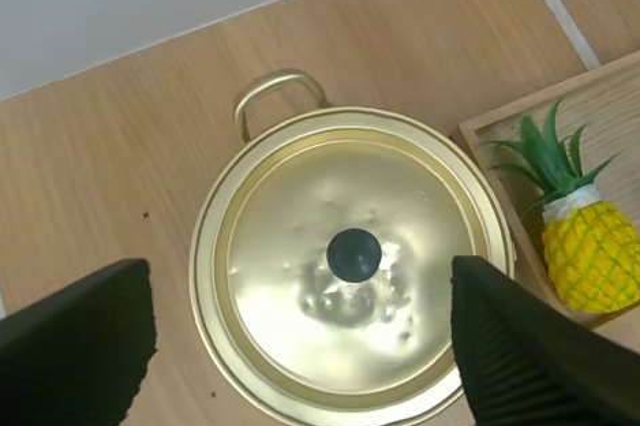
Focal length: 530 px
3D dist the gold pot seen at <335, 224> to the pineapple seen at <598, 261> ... 6in
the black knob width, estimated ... 1in
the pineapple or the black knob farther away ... the pineapple
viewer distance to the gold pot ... 11in
